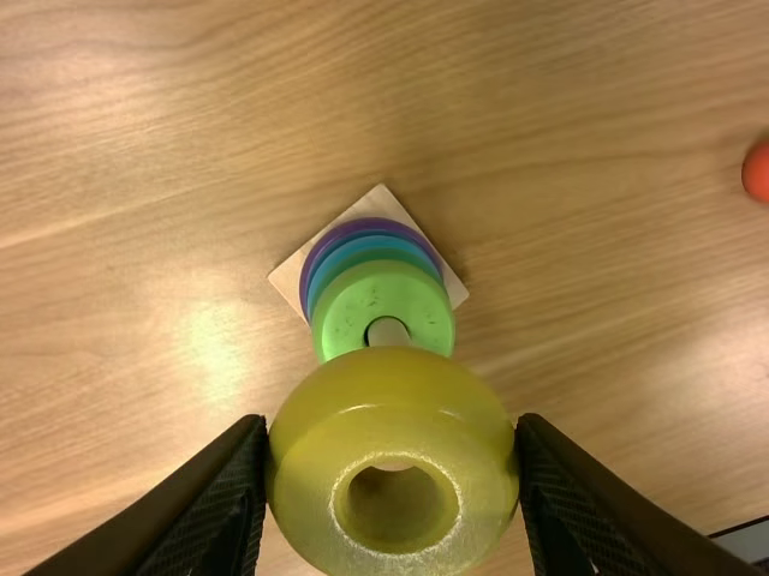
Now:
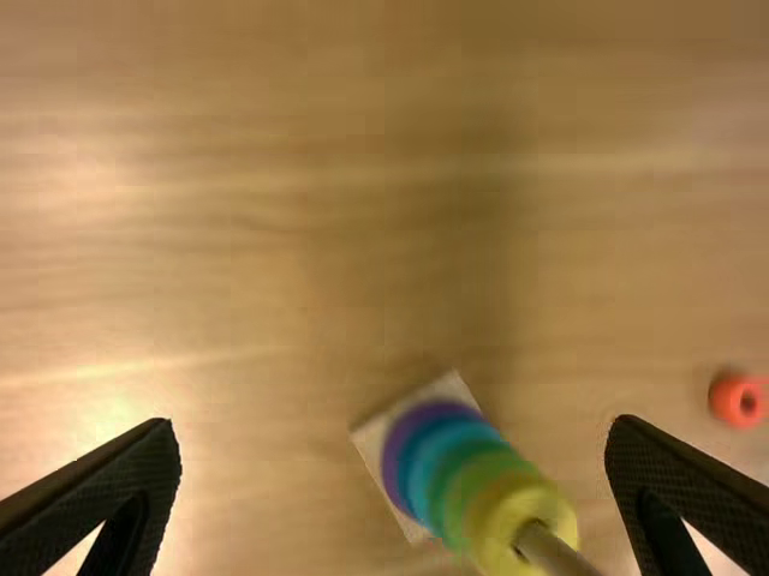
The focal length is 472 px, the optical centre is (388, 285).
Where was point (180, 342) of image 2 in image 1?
[60, 200]
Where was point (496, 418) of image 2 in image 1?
[450, 234]
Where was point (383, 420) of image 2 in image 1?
[301, 252]
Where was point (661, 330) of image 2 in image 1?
[672, 92]
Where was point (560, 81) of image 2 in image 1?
out of view
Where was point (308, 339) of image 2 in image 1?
[201, 173]
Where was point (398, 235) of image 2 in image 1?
[283, 23]
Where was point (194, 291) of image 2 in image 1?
[55, 139]
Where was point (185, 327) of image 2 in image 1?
[59, 182]
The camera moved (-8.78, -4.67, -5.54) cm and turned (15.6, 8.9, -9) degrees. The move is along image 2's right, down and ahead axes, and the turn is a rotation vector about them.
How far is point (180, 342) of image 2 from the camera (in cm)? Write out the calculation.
In image 1: (60, 200)
Lens distortion: small
Without the rotation = (60, 200) rotated by (-15.6, -8.9, 9) degrees = (-41, 265)
Disparity in x = -41 - 180 = -221 px
Pixels from centre = -41 - 388 = -429 px
Depth = (focal length * move right - pixels from centre * move ahead) / disparity = (472 * (-8.78) - (-429) * (-5.54)) / (-221) = (-4144.16 - 2376.66) / (-221) = -6520.82 / (-221) = 29.5 cm
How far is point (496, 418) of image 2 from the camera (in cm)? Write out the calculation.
In image 1: (450, 234)
Lens distortion: small
Without the rotation = (450, 234) rotated by (-15.6, -8.9, 9) degrees = (373, 368)
Disparity in x = 373 - 496 = -123 px
Pixels from centre = 373 - 388 = -15 px
Depth = (focal length * move right - pixels from centre * move ahead) / disparity = (472 * (-8.78) - (-15) * (-5.54)) / (-123) = (-4144.16 - 83.1) / (-123) = -4227.26 / (-123) = 34.4 cm
